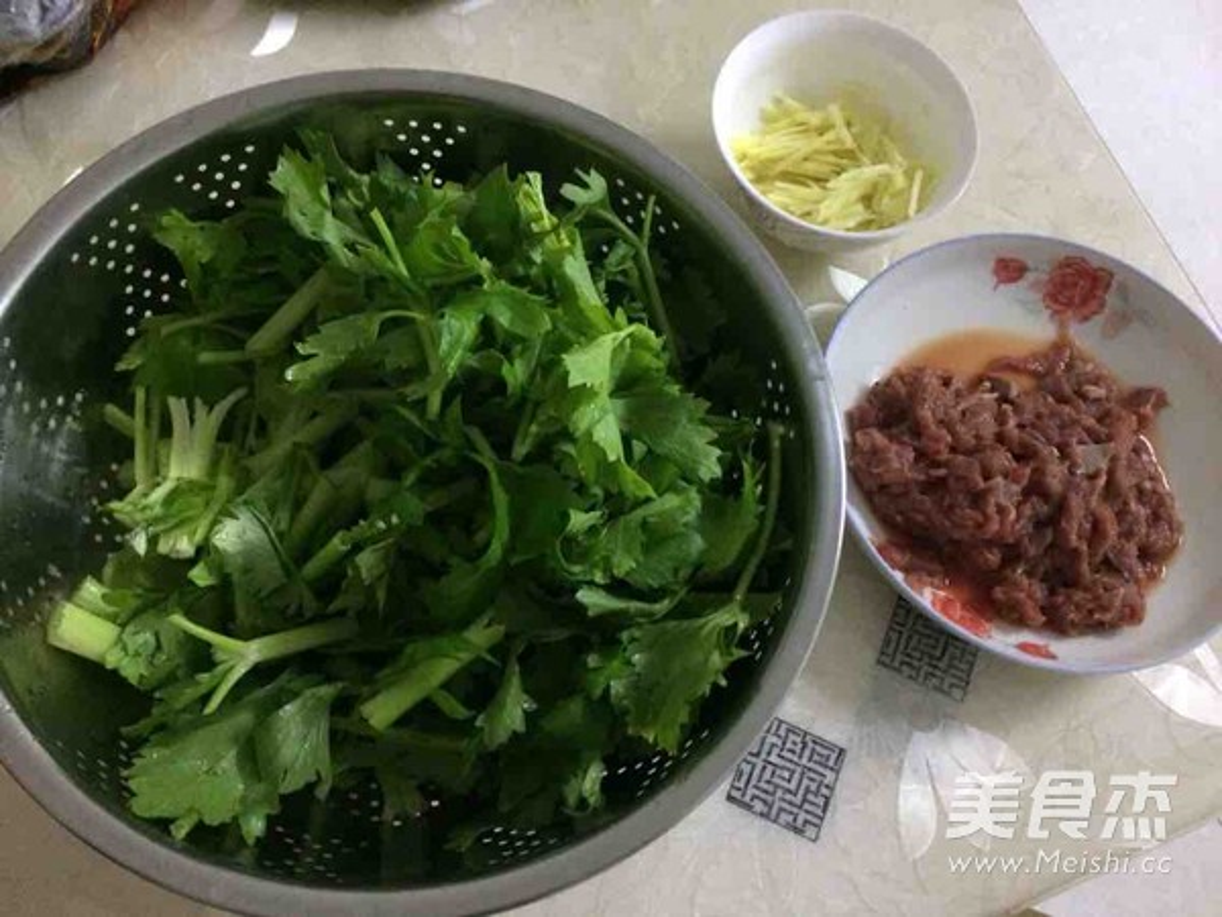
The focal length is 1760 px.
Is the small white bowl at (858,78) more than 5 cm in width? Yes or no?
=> yes
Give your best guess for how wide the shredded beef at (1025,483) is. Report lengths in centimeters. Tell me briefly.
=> 13.2 cm, roughly.
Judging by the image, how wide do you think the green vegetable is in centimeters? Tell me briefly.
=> Around 25.5 cm, I'd say.
